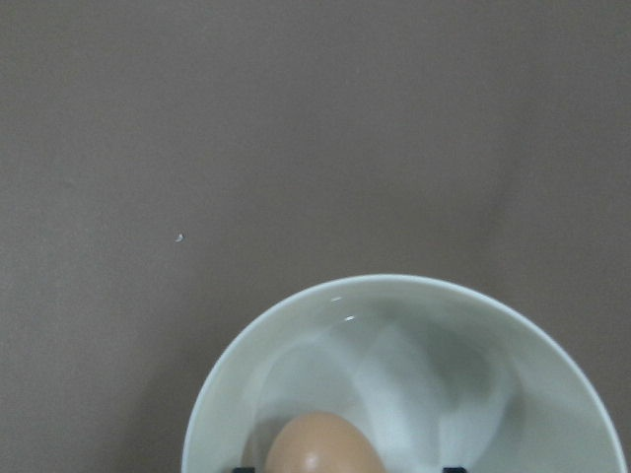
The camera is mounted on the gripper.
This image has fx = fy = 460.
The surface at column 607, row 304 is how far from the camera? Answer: ~162 millimeters
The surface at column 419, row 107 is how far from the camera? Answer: ~172 millimeters
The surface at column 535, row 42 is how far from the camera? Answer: ~167 millimeters
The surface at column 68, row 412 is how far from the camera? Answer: ~186 millimeters
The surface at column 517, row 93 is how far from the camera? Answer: ~167 millimeters
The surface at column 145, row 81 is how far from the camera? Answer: ~186 millimeters
